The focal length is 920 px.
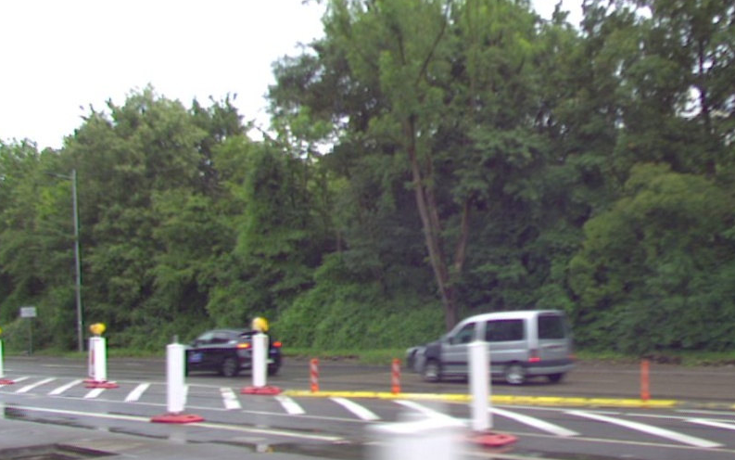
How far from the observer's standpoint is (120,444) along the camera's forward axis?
13.2 meters

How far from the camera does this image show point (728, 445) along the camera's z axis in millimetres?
10044

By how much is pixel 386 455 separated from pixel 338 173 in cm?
3047

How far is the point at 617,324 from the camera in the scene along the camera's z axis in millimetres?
27404

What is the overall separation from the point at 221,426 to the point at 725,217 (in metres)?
18.9

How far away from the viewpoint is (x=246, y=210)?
53.1 metres

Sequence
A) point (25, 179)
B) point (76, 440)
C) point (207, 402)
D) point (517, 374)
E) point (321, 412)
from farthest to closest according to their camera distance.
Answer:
1. point (25, 179)
2. point (517, 374)
3. point (207, 402)
4. point (321, 412)
5. point (76, 440)

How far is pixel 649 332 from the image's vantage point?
26056mm

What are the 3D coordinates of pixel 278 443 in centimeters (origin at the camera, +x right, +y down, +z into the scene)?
(-120, 282, 1251)

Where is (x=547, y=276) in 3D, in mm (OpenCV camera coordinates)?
(6029, 1504, 30570)

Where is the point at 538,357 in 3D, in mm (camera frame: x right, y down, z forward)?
(3852, 2768, 20325)

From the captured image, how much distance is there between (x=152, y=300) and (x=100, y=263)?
11.3 feet

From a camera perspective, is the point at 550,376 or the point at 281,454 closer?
the point at 281,454

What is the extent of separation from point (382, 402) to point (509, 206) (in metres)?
15.1

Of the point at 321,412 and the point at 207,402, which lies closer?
the point at 321,412

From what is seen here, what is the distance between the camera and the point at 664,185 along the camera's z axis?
24833mm

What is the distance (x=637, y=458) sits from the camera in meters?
9.62

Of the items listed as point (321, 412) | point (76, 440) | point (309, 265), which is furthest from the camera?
point (309, 265)

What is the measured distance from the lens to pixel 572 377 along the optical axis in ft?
65.9

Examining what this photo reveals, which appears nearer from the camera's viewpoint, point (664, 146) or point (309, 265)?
point (664, 146)

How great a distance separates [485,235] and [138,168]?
88.8ft

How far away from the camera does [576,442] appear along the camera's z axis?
1097 centimetres

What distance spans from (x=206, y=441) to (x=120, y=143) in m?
43.5
